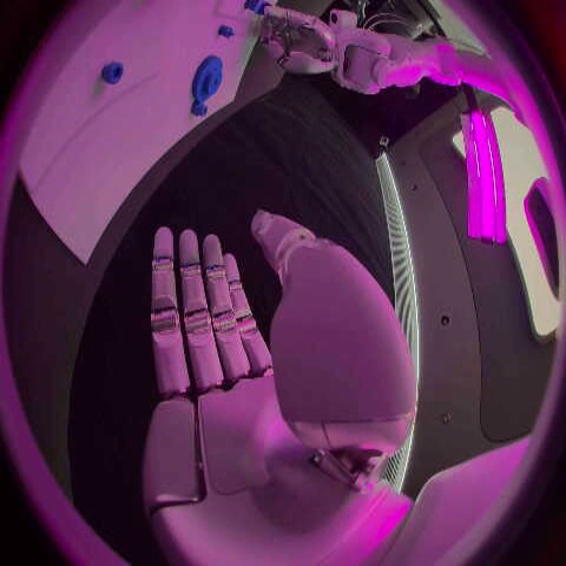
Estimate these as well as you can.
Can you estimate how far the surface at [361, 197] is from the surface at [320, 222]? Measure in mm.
~784 mm
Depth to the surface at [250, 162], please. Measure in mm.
~779 mm
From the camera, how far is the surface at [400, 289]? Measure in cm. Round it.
~129 cm
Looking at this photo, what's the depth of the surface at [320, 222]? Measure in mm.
~977 mm
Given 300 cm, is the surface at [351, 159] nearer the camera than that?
yep
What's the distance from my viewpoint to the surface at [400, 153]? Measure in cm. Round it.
~167 cm
